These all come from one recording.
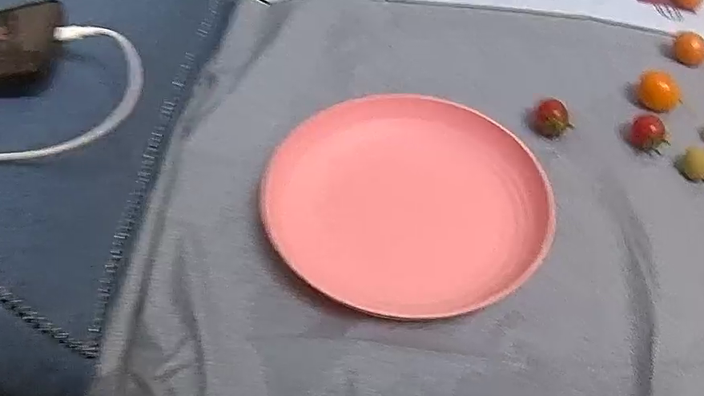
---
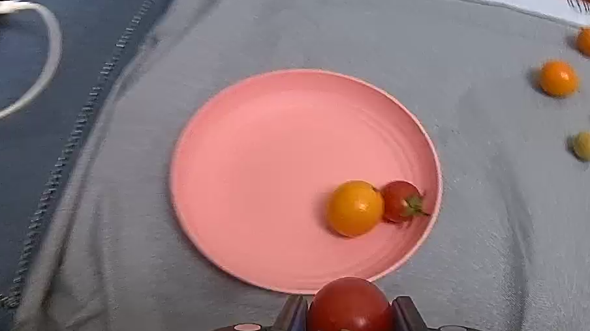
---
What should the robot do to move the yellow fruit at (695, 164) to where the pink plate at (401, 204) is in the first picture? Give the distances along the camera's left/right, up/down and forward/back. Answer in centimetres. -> Left: 25.0cm, down: 4.1cm, forward: 1.1cm
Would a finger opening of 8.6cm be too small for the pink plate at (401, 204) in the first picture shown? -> Yes
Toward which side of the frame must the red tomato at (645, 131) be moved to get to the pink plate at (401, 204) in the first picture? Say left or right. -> Left
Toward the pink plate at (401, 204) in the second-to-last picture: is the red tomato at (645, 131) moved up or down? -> Down
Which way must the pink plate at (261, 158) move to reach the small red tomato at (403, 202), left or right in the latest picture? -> Right
